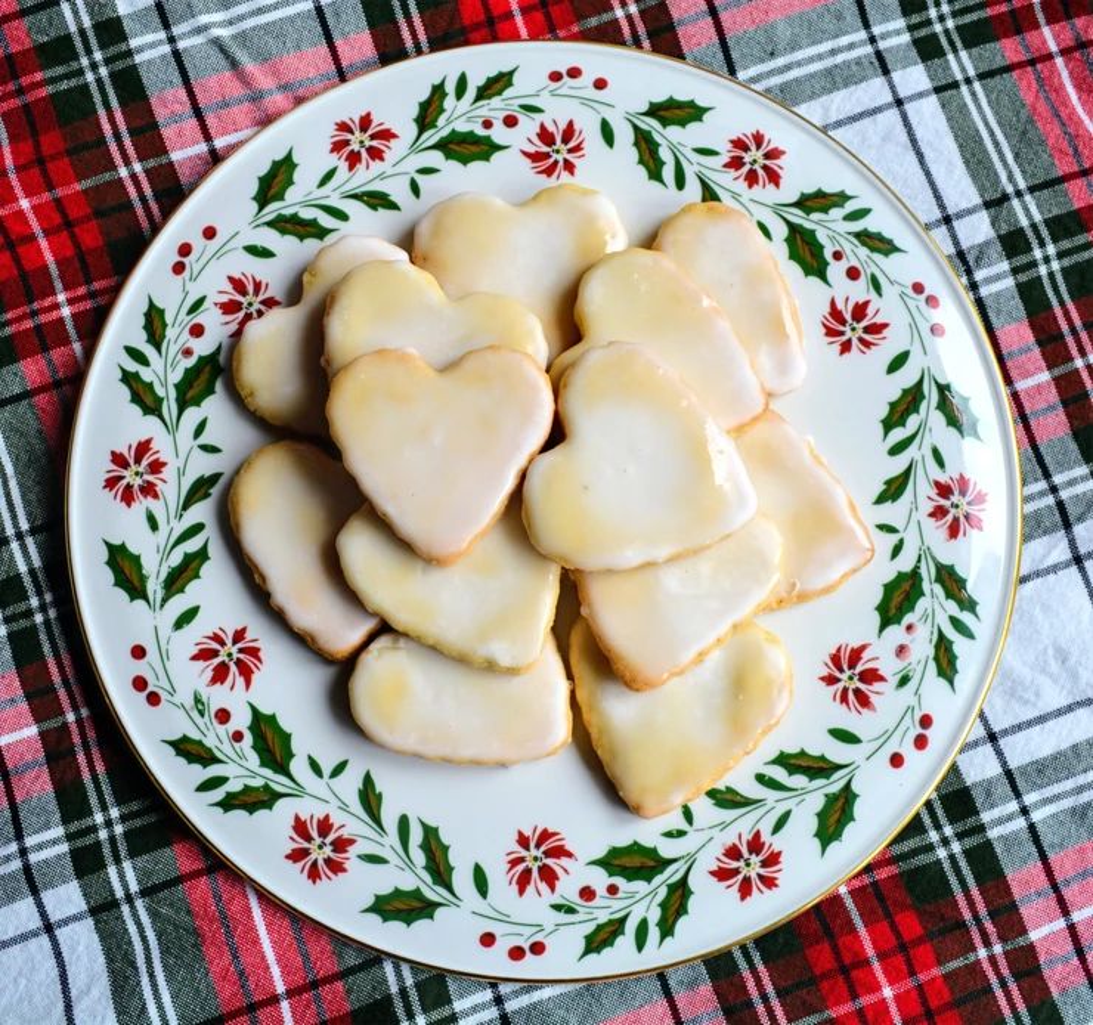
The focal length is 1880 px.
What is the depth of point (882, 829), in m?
0.55
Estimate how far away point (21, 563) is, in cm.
57.1
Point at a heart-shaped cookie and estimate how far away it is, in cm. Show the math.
Position in the image: (631, 470)
Edge pixels: (616, 567), (652, 358)
Apparent size = sqrt((652 - 616)**2 + (567 - 358)**2) = 212 px
Physical size ~ 5.8 cm
Depth = focal length * physical size / apparent size = 1880 * 5.8 / 212 = 51.4 cm
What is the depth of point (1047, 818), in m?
0.58
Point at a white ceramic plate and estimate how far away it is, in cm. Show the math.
Position in the image: (541, 813)
Edge pixels: (83, 613), (1013, 451)
Apparent size = sqrt((1013 - 83)**2 + (613 - 451)**2) = 944 px
Physical size ~ 27.9 cm
Depth = focal length * physical size / apparent size = 1880 * 27.9 / 944 = 55.6 cm
